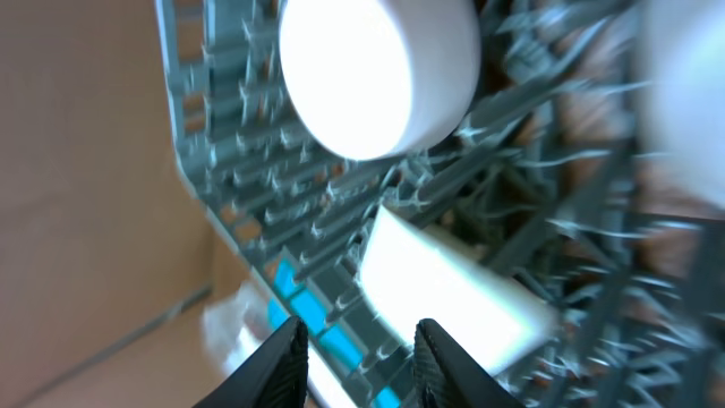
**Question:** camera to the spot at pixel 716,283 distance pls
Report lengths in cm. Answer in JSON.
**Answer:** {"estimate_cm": 17.7}

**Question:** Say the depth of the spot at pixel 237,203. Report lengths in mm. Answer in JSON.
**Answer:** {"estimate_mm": 459}

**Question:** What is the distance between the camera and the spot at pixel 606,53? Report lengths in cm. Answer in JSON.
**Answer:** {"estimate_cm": 18.1}

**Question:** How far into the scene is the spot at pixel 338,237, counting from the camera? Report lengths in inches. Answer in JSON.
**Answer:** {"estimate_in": 14.6}

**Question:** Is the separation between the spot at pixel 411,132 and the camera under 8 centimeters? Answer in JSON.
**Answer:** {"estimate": false}

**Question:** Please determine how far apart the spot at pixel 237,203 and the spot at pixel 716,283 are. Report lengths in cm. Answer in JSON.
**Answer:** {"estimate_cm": 43.3}

